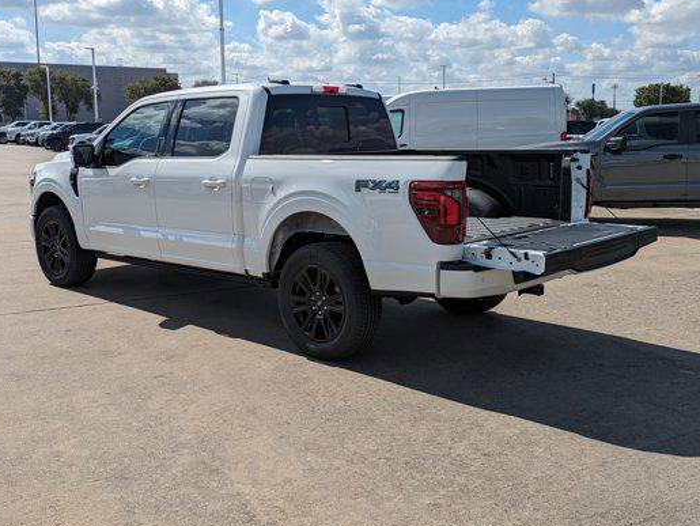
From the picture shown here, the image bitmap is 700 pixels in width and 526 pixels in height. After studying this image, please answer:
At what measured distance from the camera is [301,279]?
525 centimetres

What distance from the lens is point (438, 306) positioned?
6966 mm

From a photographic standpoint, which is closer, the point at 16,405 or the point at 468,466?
the point at 468,466

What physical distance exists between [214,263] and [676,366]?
3590 millimetres

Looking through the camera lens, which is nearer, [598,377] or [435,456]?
[435,456]

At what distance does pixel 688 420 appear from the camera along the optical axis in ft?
13.7

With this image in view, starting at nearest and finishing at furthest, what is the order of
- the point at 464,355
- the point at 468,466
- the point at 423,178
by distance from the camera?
1. the point at 468,466
2. the point at 423,178
3. the point at 464,355

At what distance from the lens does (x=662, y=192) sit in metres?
11.3

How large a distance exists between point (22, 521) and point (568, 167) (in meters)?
4.45

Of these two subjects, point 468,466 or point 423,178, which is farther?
point 423,178

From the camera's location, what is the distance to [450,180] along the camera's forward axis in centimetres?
435

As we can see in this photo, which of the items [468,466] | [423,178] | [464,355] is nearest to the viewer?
[468,466]

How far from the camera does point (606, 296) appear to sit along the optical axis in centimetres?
714

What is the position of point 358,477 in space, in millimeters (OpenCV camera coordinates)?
(41, 1040, 3564)

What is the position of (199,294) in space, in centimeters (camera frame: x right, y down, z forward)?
(-155, 32, 756)

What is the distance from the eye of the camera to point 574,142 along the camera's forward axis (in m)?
12.2

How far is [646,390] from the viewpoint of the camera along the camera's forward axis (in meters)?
4.63

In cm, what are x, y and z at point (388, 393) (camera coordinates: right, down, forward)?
(24, 83, 467)

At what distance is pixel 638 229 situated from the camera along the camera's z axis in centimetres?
547

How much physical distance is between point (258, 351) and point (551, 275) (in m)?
2.26

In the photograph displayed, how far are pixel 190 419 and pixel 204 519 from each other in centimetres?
113

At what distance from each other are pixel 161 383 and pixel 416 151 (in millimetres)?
2851

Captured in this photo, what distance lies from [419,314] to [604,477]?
128 inches
